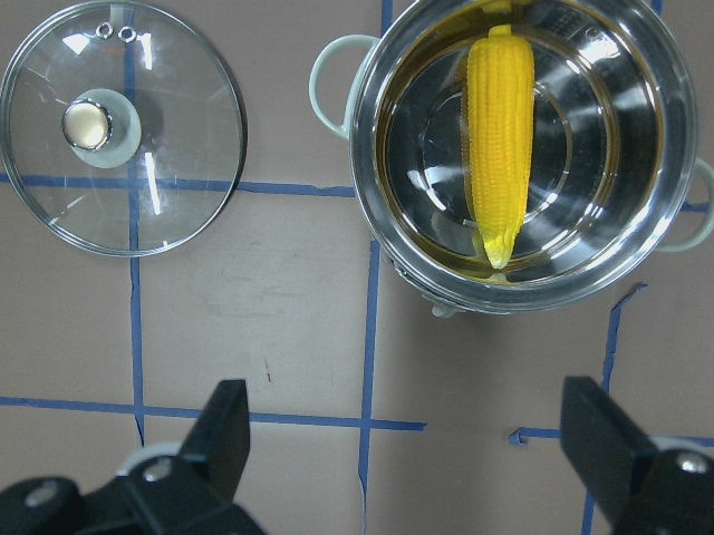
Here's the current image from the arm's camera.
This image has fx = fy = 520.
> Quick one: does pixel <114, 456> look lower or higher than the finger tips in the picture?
lower
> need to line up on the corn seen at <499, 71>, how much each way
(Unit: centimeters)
right: 8.1, up: 13.2
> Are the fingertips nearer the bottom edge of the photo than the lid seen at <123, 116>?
yes
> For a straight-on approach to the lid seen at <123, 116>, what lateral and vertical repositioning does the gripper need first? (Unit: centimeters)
left: 23.2, up: 10.5
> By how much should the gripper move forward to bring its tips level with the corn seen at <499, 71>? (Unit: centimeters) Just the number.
26.1
